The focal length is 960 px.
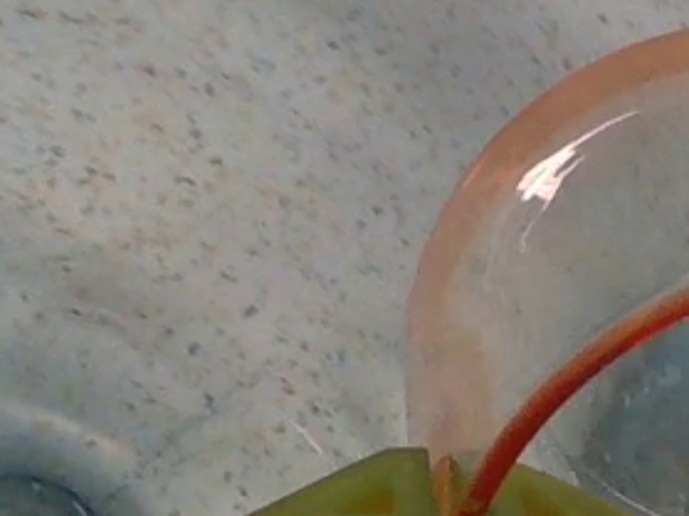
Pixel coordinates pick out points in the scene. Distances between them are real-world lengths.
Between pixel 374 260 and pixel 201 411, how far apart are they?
0.219ft

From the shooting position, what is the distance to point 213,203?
275 mm

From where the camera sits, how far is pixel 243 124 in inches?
10.87

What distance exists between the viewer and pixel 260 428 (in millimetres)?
289

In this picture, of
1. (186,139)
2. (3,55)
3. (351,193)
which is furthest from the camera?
(351,193)

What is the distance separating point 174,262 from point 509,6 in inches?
5.39

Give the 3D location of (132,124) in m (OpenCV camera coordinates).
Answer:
(-0.057, -0.036, 0.263)

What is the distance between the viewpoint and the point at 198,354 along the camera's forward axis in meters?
0.278

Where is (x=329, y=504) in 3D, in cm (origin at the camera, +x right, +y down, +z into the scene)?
(-0.1, 2.0, 8.1)

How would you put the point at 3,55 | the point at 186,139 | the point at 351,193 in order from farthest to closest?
the point at 351,193 → the point at 186,139 → the point at 3,55

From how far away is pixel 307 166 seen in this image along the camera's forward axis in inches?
11.25

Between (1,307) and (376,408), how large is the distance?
11.4 cm

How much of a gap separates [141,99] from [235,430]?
98mm

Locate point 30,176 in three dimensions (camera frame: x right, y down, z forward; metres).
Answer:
(-0.080, -0.022, 0.254)

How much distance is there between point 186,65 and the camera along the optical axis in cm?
26.7

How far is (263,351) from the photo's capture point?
286 millimetres

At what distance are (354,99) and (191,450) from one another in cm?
11.1

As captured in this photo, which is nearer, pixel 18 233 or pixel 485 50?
pixel 18 233

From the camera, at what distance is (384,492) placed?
83mm

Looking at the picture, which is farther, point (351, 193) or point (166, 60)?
point (351, 193)

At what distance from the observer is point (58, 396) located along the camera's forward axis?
0.865 ft

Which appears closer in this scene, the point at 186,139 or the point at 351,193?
the point at 186,139
